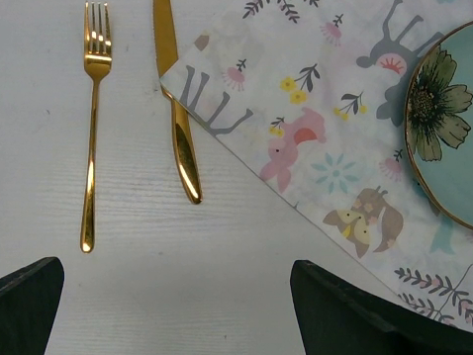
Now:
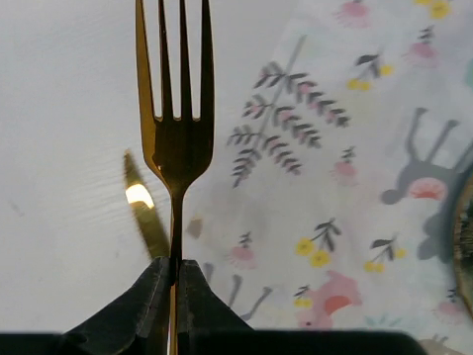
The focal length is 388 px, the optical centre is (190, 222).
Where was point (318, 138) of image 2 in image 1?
[317, 0]
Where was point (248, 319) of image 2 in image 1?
[227, 134]
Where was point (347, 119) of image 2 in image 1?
out of view
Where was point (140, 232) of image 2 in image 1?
[153, 33]
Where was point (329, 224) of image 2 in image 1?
[311, 68]
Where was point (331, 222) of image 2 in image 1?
[313, 67]
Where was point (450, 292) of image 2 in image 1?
[396, 152]
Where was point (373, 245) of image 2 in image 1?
[343, 97]
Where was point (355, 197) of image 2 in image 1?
[337, 54]
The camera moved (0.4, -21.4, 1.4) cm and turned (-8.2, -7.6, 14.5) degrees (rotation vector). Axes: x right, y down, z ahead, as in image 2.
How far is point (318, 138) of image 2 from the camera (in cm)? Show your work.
Same point in image 1: (317, 0)
Lens distortion: small
With the camera's turn undone = (317, 0) rotated by (8.2, 7.6, -14.5) degrees = (316, -131)
Disparity in y = -131 - 138 = -269 px
Pixels from centre = -131 - 222 = -353 px
Depth = (focal length * move down - pixels from centre * move ahead) / disparity = (388 * (-21.4) - (-353) * 1.4) / (-269) = (-8303.2 - (-494.2)) / (-269) = -7809 / (-269) = 29.0 cm
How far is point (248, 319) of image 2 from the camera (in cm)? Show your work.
Same point in image 1: (227, 134)
Lens distortion: small
With the camera's turn undone = (227, 134) rotated by (8.2, 7.6, -14.5) degrees = (250, 58)
Disparity in y = 58 - 319 = -261 px
Pixels from centre = 58 - 222 = -164 px
Depth = (focal length * move down - pixels from centre * move ahead) / disparity = (388 * (-21.4) - (-164) * 1.4) / (-261) = (-8303.2 - (-229.6)) / (-261) = -8073.6 / (-261) = 30.9 cm
